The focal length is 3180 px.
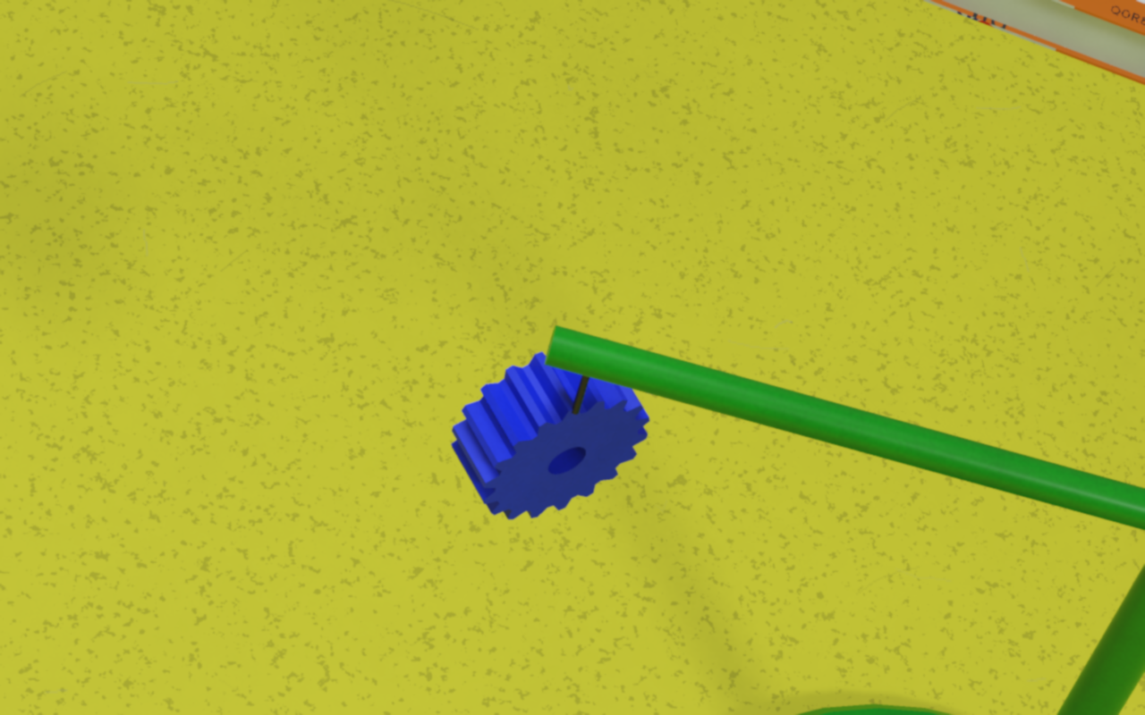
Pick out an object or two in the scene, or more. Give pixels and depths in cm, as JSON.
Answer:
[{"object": "gear", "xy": [544, 438], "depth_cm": 59.9}]

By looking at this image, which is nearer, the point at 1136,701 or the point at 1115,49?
the point at 1136,701

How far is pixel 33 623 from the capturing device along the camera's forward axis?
0.765 meters

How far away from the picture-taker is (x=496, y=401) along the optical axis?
0.600m

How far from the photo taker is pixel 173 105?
874 millimetres

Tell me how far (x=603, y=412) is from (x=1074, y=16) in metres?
0.385

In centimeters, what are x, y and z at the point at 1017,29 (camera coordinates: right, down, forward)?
(13.3, -9.8, 95.2)

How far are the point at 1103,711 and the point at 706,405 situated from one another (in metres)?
0.114

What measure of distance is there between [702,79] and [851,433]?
348 millimetres

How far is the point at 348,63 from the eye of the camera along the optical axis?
89.5cm

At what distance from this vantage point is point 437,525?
0.804m

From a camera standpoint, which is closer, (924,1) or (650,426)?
(650,426)

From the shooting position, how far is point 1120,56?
94.7cm

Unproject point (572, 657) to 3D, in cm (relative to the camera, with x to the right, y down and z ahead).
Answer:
(0.0, 7.4, 78.8)

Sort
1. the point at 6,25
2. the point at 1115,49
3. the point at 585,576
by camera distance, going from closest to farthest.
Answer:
1. the point at 585,576
2. the point at 6,25
3. the point at 1115,49

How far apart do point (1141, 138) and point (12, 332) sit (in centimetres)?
33.8

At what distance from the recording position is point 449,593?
79.3cm

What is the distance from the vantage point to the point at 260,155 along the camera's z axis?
0.868m
